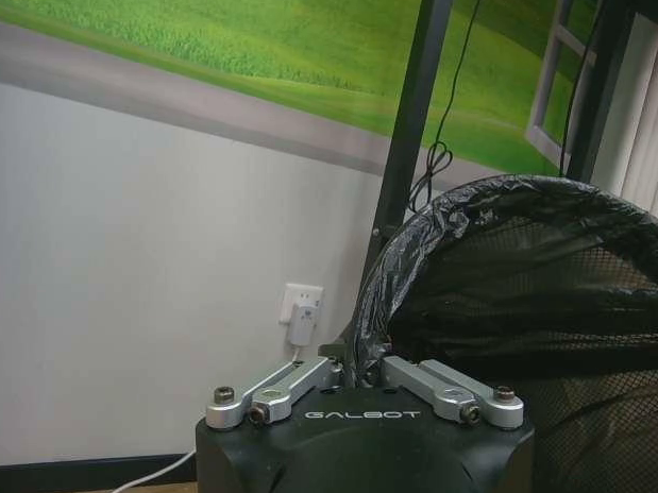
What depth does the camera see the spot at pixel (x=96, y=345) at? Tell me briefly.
That's 732 millimeters.
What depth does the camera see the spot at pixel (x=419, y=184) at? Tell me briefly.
That's 777 millimeters.
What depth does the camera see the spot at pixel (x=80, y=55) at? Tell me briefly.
That's 654 millimeters.
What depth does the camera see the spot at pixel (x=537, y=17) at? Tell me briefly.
That's 1006 millimeters.
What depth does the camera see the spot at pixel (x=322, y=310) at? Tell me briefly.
That's 902 millimeters.
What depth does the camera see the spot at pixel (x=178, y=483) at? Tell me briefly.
That's 821 millimeters.
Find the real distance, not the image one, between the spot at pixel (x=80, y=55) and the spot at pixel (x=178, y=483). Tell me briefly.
797 millimeters
